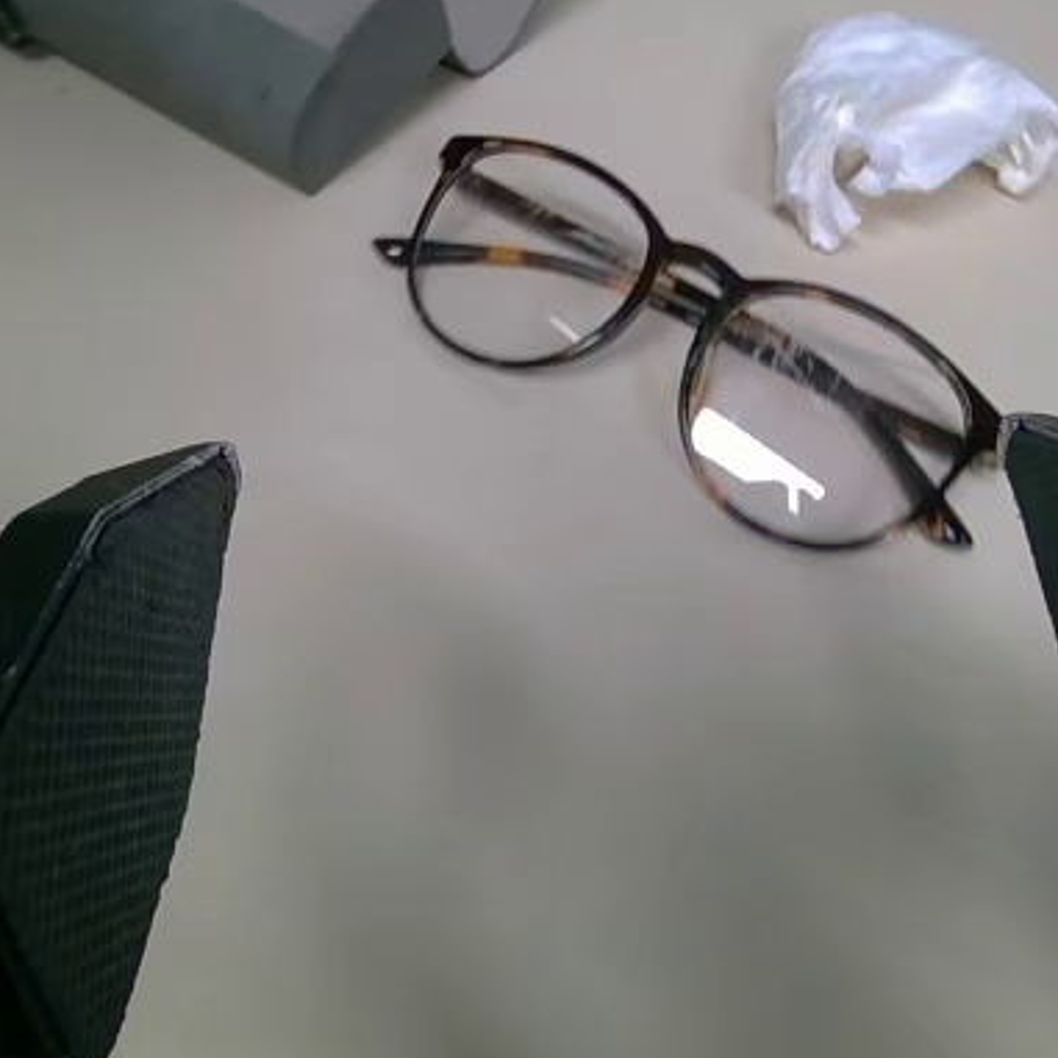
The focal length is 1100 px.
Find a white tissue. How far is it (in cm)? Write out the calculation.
Location: (901, 93)
Endpoints: (779, 153), (1026, 79)
Size in pixels = √((1026 - 779)² + (153 - 79)²) = 258 px
True size ≈ 6.7 cm
Depth = focal length · true size / size in pixels = 1100 · 6.7 / 258 = 28.6 cm
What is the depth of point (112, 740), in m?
0.072
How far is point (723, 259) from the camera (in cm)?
25.8
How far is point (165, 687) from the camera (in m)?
0.081
